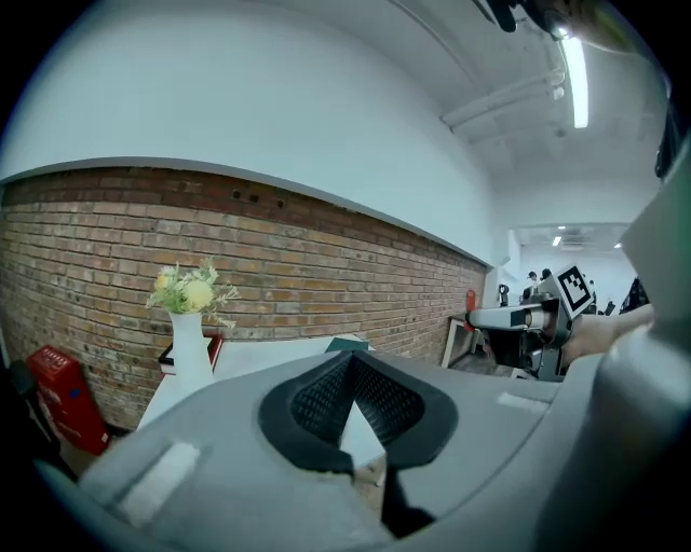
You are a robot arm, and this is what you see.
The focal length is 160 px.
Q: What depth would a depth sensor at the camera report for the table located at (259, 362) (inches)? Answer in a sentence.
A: It's 19.9 inches away.
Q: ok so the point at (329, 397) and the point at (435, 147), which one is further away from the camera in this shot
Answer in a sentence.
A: The more distant is the point at (435, 147).
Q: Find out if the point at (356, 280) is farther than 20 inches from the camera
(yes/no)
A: yes
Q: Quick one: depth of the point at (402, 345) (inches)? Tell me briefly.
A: Approximately 45.7 inches.
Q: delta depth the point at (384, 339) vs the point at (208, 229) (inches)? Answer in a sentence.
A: That's about 20.5 inches.
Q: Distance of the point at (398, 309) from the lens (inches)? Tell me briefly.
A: Close to 43.6 inches.
